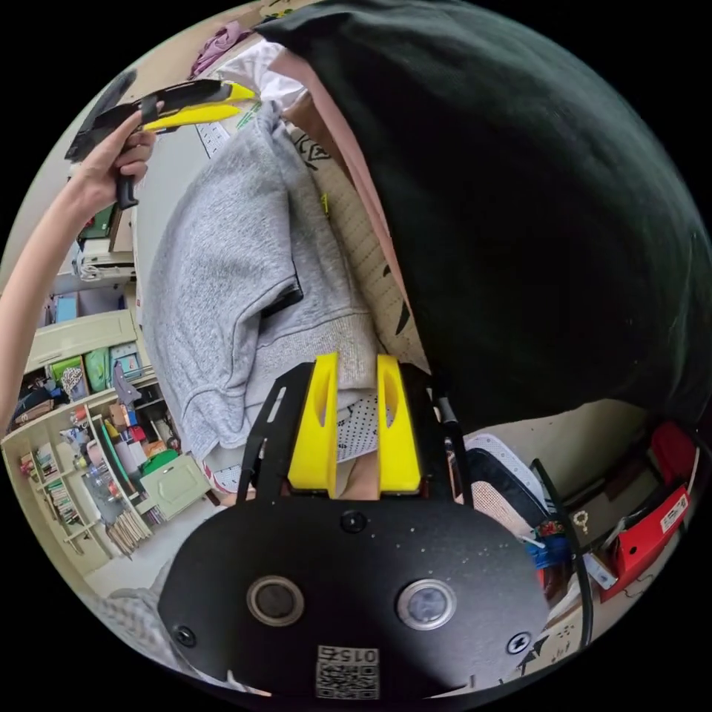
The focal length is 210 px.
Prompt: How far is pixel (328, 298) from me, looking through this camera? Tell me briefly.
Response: Around 5.7 inches.

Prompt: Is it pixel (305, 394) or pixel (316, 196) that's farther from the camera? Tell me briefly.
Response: Farther: pixel (316, 196)

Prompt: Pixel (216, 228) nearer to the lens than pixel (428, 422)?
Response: No

